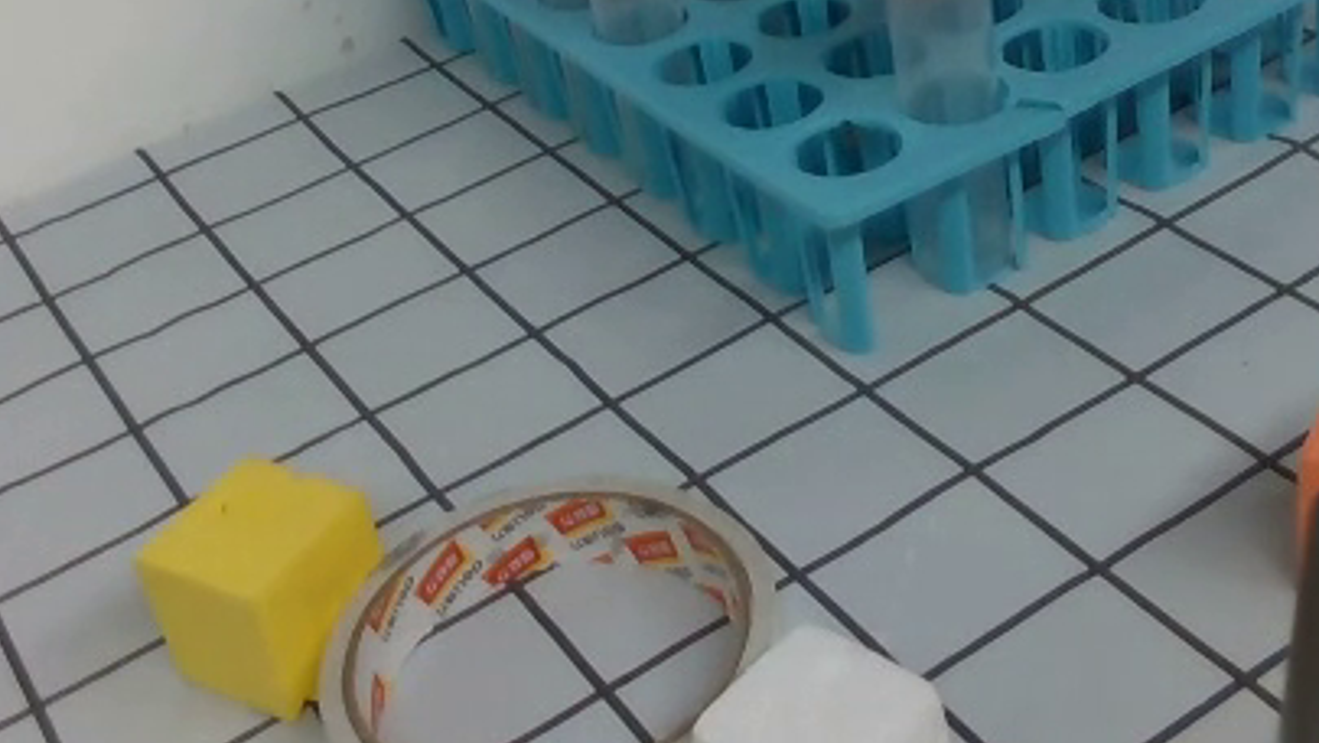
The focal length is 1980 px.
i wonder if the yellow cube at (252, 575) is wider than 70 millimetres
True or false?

false

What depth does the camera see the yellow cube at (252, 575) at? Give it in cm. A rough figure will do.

~40 centimetres

